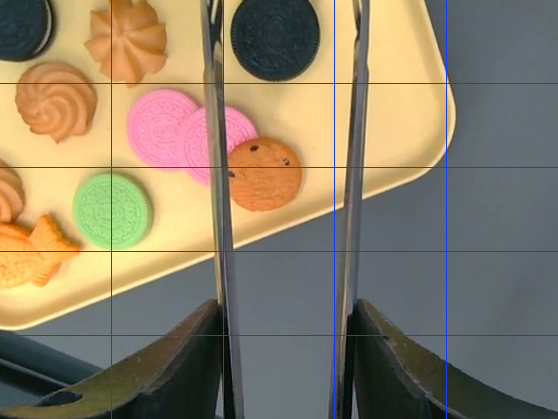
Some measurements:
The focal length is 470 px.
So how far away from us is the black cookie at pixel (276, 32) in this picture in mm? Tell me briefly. The camera is separated from the black cookie at pixel (276, 32) by 235 millimeters.
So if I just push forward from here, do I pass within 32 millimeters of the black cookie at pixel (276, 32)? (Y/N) Y
